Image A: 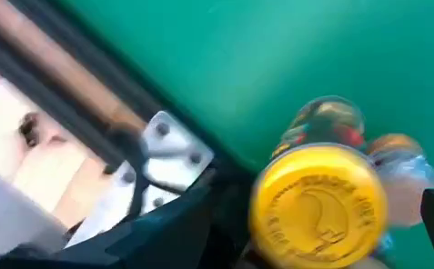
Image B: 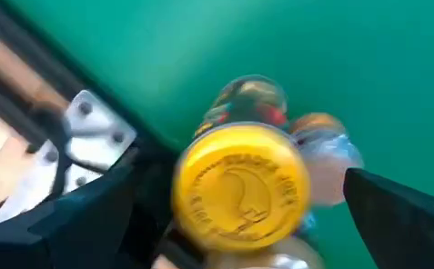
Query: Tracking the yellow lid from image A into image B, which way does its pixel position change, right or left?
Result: Left.
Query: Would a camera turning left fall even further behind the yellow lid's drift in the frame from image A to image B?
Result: No.
